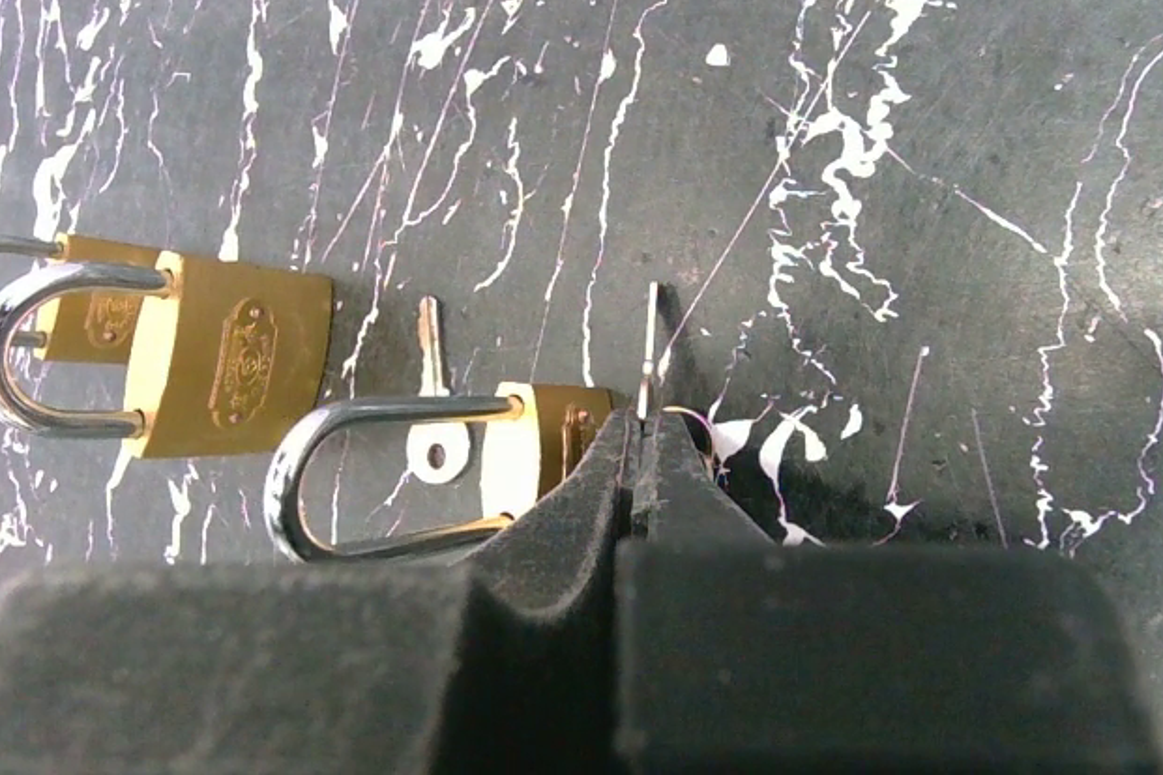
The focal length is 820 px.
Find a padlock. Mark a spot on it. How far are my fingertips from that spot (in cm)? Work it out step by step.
Where the fingertips would meet: at (644, 430), depth ≈ 14.9 cm
Padlock: at (236, 317), depth ≈ 19.0 cm
Forward = object depth - fingertip depth = 19.0 - 14.9 = 4.1 cm
Right of the fingertips ≈ -9.8 cm
Down from the fingertips ≈ -2.2 cm
Straight-line distance = √(forward² + right² + down²) = √(4.1² + (-9.8)² + (-2.2)²) = 10.8 cm
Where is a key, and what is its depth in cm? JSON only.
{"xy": [429, 452], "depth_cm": 18.9}
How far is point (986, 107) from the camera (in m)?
0.132
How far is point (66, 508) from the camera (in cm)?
27.7
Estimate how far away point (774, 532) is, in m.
0.144
